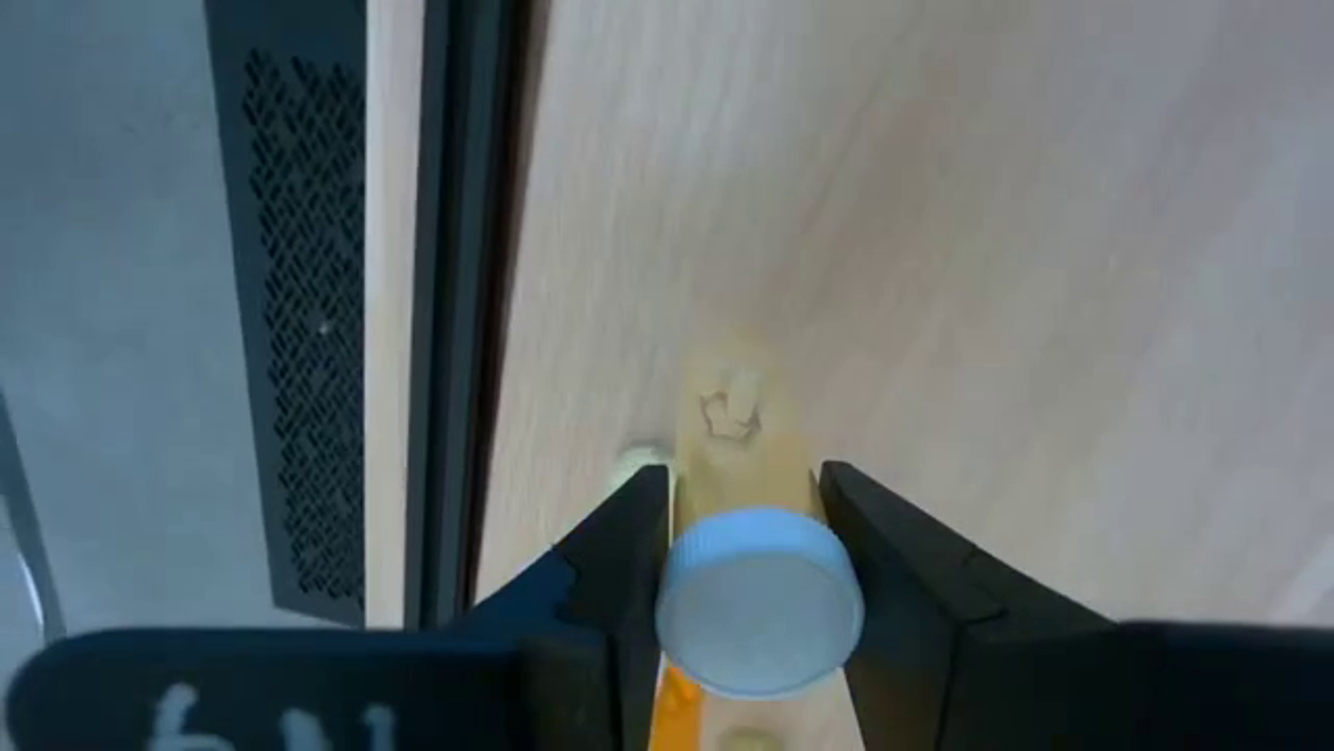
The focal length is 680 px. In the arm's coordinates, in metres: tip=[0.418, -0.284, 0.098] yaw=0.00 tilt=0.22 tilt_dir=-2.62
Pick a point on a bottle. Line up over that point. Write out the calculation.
Bottle: pixel (757, 606)
Spot straight below the gripper: (737, 491)
Error right in the image ~ 0.006 m
Error up in the image ~ 0.008 m, ignoring height (the point only appears below the landing spot because of the viewpoint)
Image right, in the arm's axes = (cos(yaw), sin(yaw)) = (cos(0.00), sin(0.00)) = (1.000, 0.000)
Image up, in the arm's axes = (-sin(yaw), cos(yaw)) = (0.000, 1.000)
Move = error right * image right + error up * image up = 0.006 * (1.000, 0.000) + 0.008 * (0.000, 1.000) = (0.006, 0.008) m
Goal = tip + move = (0.418, -0.284) + (0.006, 0.008) = (0.424, -0.276) m
Length of the move = sqrt(0.006**2 + 0.008**2) = 0.010 m
Lined up to begin with (within 0.02 m)? 0.010 < 0.02, so yes
